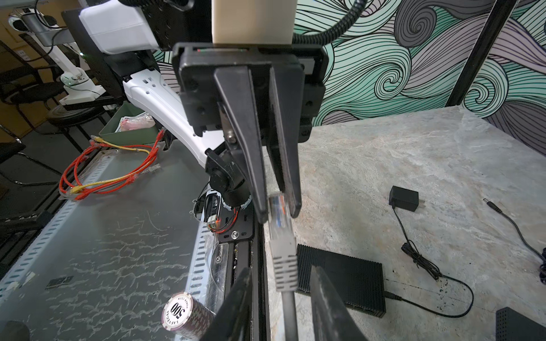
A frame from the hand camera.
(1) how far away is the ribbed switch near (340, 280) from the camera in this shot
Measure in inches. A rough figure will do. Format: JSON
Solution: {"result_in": 12}
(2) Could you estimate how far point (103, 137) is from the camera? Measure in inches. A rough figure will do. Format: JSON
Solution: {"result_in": 25}
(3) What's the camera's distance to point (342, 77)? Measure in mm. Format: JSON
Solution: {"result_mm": 621}
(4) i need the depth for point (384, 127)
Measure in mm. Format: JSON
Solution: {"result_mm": 617}
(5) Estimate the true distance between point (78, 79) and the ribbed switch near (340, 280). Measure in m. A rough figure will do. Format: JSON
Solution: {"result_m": 1.33}
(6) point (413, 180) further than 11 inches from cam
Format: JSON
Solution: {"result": true}
